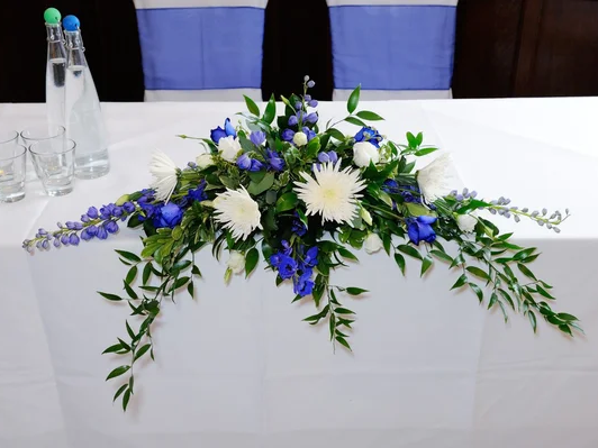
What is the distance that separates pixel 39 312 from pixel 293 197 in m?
0.41

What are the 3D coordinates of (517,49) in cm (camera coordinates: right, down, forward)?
(77, -62, 252)

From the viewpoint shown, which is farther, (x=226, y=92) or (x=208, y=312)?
(x=226, y=92)

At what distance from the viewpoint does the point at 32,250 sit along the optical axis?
94cm

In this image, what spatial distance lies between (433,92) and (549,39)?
26.3 inches

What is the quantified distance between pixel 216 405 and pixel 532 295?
18.9 inches

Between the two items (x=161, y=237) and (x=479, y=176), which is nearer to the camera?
(x=161, y=237)

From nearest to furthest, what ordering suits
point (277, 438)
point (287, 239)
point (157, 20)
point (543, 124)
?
point (287, 239)
point (277, 438)
point (543, 124)
point (157, 20)

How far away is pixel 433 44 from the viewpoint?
202cm

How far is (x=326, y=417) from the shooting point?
3.48 ft

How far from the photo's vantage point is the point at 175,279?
0.90 m

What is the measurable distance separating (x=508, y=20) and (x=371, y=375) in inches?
72.9

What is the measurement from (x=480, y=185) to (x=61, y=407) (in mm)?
724

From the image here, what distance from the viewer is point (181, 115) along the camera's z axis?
143 centimetres

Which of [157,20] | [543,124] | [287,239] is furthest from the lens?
[157,20]

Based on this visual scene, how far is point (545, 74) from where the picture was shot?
2.52 m

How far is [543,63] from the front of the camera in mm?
2508

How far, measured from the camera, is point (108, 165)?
1156mm

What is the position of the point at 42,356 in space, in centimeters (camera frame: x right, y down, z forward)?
(-37, 19, 100)

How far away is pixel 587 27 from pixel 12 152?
1.99 meters

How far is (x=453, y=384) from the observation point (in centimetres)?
105

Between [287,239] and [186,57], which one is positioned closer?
[287,239]

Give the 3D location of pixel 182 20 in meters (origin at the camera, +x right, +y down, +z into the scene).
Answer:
(-0.32, -0.57, 1.96)
